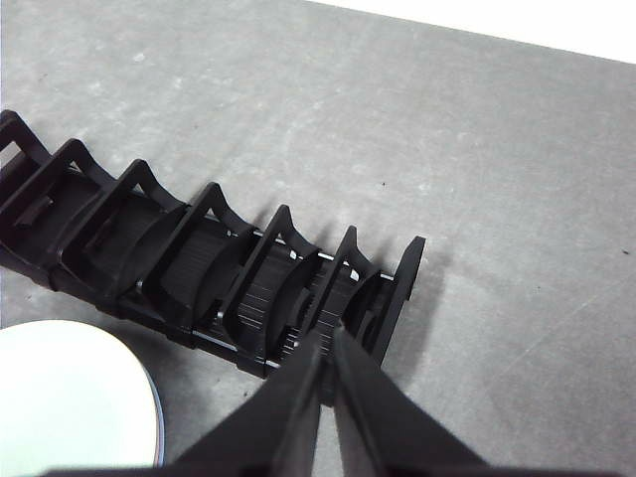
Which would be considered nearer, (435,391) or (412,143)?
(435,391)

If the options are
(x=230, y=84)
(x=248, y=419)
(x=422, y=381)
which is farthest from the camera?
(x=230, y=84)

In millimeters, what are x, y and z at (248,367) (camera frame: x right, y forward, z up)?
(-60, 349, -101)

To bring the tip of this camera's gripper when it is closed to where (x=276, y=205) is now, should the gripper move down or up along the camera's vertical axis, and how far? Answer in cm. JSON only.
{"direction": "up", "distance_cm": 6.2}

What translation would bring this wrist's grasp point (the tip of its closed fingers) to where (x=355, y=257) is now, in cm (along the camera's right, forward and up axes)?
(2.3, 23.9, 1.3)

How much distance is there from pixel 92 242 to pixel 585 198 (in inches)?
18.27

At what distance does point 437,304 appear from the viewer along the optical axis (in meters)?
0.38

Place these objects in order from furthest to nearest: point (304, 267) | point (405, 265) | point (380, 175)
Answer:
point (380, 175), point (304, 267), point (405, 265)

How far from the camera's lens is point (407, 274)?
1.027 ft

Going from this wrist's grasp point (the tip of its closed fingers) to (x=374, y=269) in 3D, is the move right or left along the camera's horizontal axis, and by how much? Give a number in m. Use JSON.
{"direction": "right", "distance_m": 0.039}

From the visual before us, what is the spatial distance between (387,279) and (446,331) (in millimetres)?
64

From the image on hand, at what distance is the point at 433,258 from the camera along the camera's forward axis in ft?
1.34

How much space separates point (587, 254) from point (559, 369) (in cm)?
11.6

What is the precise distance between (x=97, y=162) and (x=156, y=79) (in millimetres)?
151

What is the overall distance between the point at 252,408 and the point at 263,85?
53.4 centimetres

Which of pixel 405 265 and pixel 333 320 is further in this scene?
pixel 333 320

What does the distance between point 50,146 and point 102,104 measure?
82mm

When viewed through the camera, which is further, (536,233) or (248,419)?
(536,233)

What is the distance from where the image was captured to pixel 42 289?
406 mm

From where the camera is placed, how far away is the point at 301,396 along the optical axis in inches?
3.39

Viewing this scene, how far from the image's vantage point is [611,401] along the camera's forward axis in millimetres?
331

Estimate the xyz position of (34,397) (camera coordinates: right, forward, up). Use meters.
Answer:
(-0.227, 0.348, -0.125)

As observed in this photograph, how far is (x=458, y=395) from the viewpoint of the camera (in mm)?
340

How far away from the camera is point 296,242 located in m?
0.38

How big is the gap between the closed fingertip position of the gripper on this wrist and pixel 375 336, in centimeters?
18.8

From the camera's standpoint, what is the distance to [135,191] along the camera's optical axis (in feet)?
1.40

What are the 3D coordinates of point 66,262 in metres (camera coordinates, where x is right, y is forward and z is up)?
(-0.203, 0.352, -0.020)
